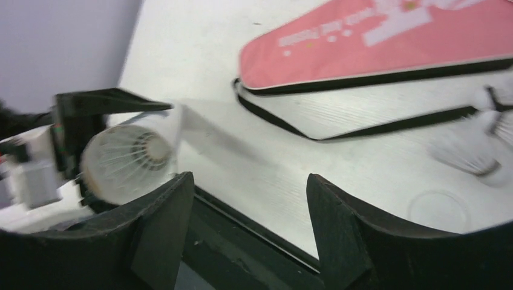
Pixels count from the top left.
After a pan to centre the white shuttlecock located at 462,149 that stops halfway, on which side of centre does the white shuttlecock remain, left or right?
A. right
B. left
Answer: A
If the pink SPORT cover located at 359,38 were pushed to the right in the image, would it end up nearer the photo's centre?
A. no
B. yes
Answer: A
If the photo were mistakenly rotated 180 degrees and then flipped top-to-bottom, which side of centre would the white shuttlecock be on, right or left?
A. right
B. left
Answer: B
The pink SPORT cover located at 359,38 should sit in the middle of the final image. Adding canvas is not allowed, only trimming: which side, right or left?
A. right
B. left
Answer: B
